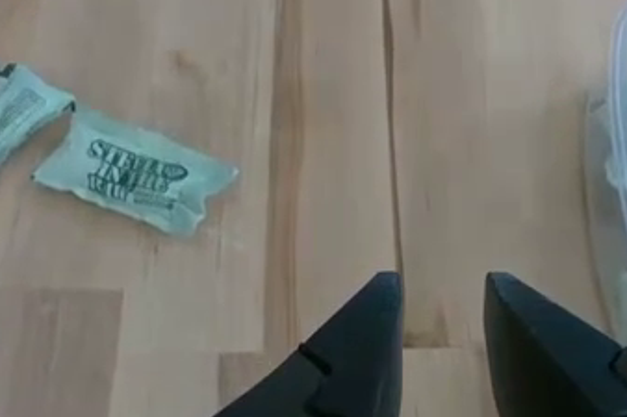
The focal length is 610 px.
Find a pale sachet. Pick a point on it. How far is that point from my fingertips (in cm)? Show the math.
Where the fingertips would meet: at (457, 306), depth: about 10.9 cm
Pale sachet: at (119, 165), depth: about 19.8 cm
Ahead = object depth - fingertip depth = 19.8 - 10.9 = 8.9 cm
Right of the fingertips: about -10.2 cm
Down from the fingertips: about -3.1 cm
Distance = sqrt(ahead^2 + right^2 + down^2) = sqrt(8.9^2 + (-10.2)^2 + (-3.1)^2) = 13.9 cm
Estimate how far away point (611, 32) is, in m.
0.27
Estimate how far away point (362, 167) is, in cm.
22.0
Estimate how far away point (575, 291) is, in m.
0.21
